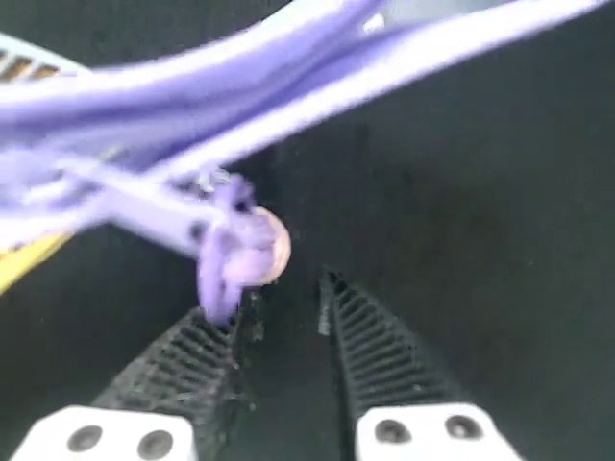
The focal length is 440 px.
- camera depth of the spot at column 347, row 353: 10.3 cm
- the spot at column 406, row 414 depth estimate: 8.3 cm
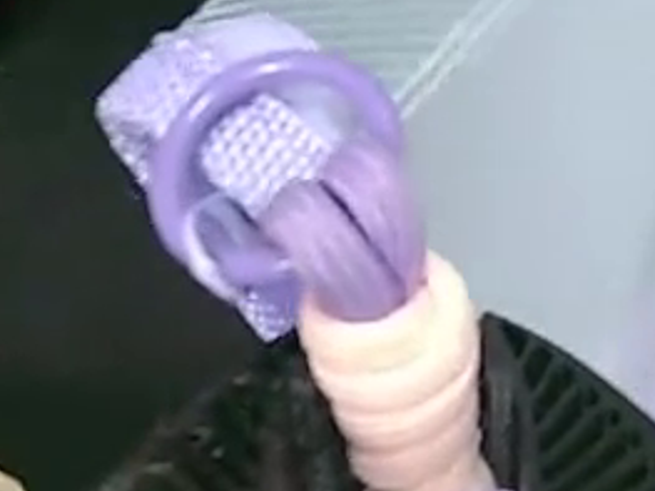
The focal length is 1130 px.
- camera depth of the spot at column 521, row 405: 11.9 cm
- the spot at column 31, row 312 depth estimate: 25.6 cm
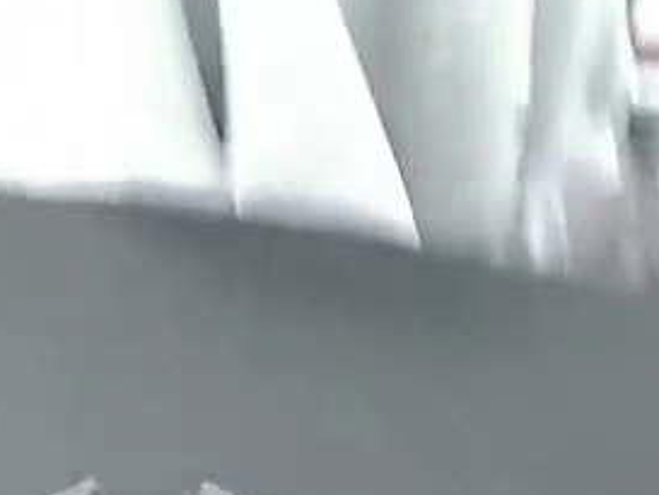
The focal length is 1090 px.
- camera depth of the spot at column 479, row 329: 44.5 cm
- the spot at column 505, row 402 depth estimate: 42.1 cm
